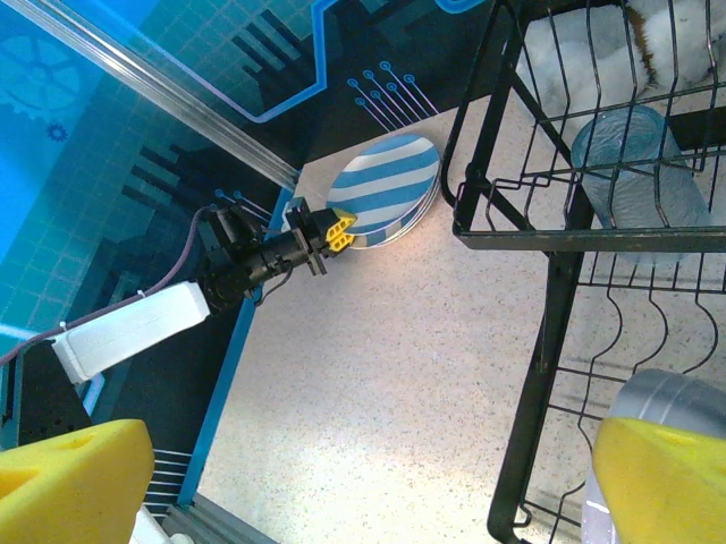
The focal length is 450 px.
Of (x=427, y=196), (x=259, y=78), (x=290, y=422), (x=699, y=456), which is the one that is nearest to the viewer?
(x=699, y=456)

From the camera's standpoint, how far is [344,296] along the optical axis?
2.402 feet

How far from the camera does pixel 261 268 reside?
64.7cm

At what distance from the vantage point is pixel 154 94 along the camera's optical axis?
843 mm

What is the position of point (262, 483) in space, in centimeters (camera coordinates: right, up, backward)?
(-15.9, -32.2, -68.7)

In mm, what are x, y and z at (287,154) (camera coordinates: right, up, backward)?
(-173, 274, -998)

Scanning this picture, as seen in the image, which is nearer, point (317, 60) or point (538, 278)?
point (538, 278)

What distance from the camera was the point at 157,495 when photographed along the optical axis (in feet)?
2.693

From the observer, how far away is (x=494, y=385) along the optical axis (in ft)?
1.625

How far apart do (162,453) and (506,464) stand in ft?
2.297

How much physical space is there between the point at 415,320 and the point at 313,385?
0.673ft

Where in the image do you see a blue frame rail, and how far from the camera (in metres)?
(228, 373), 0.896 metres

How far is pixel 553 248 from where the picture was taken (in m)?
0.251

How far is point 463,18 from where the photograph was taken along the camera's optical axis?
0.585 metres

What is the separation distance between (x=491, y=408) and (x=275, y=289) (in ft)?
1.699

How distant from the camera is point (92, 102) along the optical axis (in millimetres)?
779

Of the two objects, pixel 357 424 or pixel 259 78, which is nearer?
pixel 357 424

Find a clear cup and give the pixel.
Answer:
[644, 170]

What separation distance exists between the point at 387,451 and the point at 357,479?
0.058 meters
